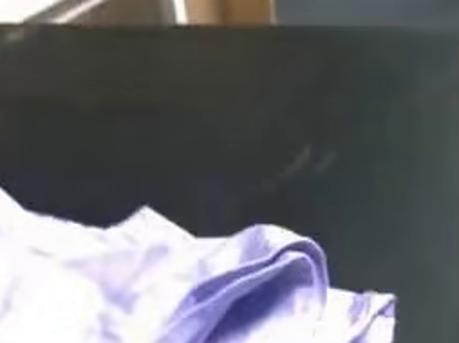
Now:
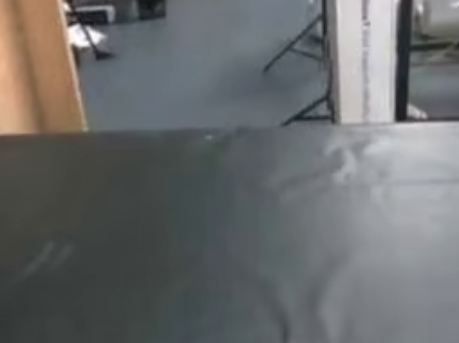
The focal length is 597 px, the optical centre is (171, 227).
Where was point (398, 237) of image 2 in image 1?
out of view
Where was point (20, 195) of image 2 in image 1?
[262, 92]
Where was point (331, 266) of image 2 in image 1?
out of view
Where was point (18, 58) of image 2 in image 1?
out of view
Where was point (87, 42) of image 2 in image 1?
out of view
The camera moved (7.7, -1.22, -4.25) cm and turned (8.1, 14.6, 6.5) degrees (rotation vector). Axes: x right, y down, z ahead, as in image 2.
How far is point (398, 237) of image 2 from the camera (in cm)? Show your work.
Match in image 1: out of view, so can't triangulate
Depth ≈ 40.9 cm
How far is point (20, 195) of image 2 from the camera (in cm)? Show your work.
Match in image 1: (262, 92)
Lens distortion: small
Corrected for the turn = (262, 92) rotated by (-8.1, -14.6, -6.5) degrees = (98, 178)
Disparity in x = 98 - 20 = 78 px
Pixels from centre = 98 - 171 = -73 px
Depth = (focal length × move right - pixels from centre × move ahead) / disparity = (597 × 7.7 - (-73) × (-4.25)) / 78 = (4596.9 - 310.25) / 78 = 4286.65 / 78 = 55.0 cm
